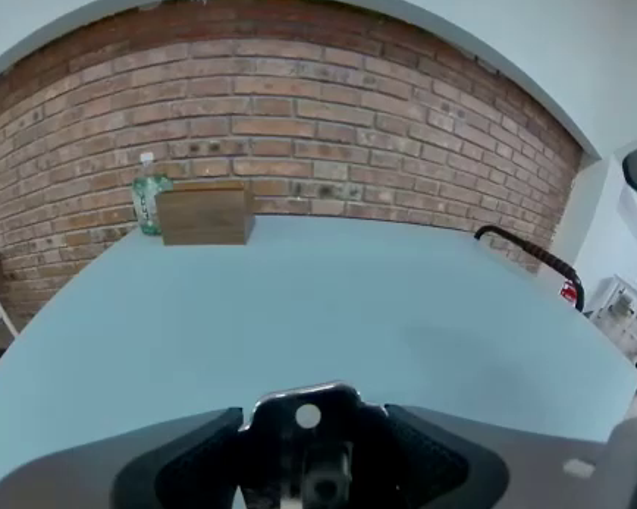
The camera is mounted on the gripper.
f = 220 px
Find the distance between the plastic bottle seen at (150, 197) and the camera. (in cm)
44 cm
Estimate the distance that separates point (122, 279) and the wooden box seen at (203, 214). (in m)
0.20 m
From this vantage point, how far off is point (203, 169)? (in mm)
607 mm
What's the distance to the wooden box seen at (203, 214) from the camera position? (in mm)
425 mm
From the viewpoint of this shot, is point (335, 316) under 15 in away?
yes
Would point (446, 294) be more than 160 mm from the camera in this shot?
yes
